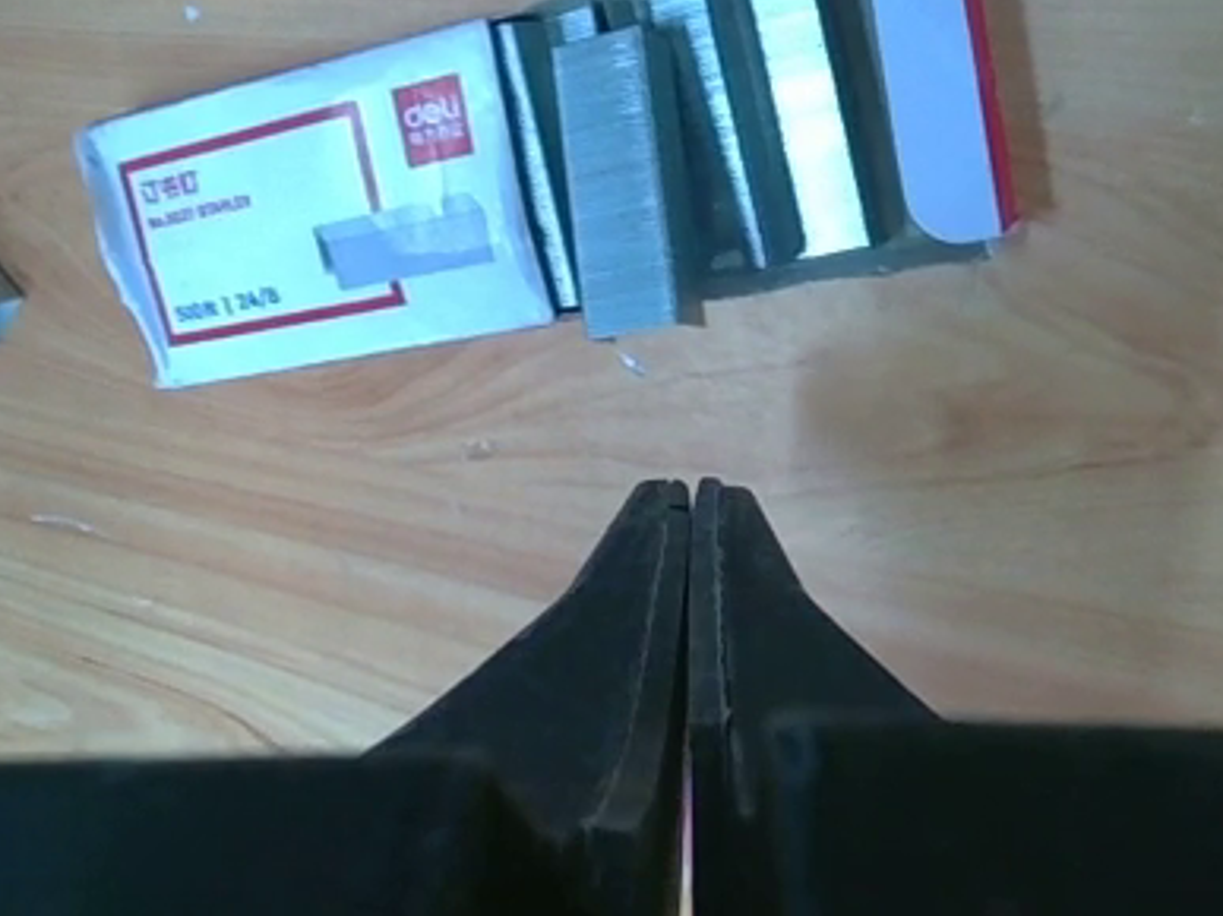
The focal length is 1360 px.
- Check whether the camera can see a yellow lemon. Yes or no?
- no
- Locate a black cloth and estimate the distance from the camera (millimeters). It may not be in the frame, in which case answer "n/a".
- n/a
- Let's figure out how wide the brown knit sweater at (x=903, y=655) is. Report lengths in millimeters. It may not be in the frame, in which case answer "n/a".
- n/a
